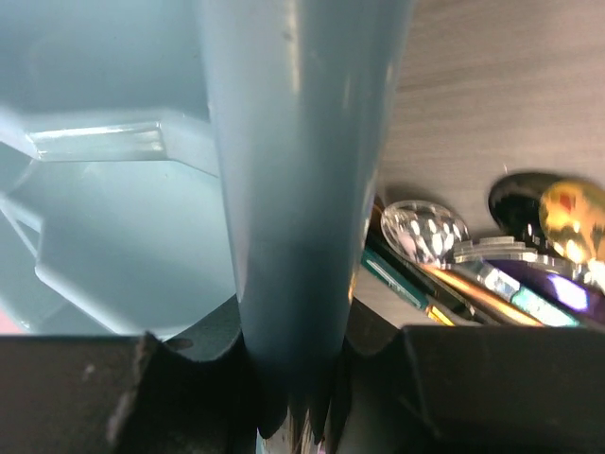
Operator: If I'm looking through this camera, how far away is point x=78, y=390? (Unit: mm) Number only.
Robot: 31
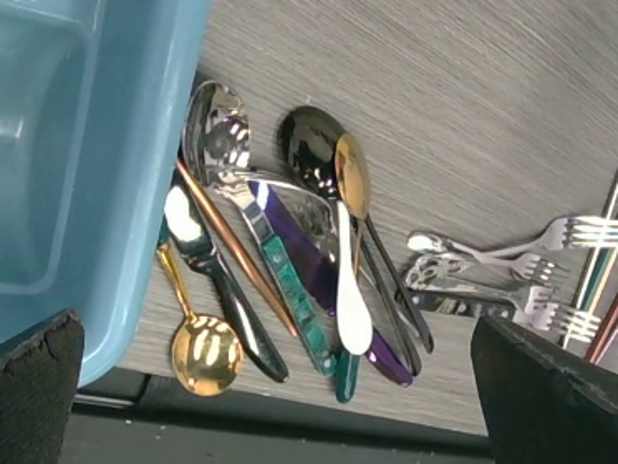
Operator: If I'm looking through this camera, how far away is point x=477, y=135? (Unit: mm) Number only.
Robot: 428
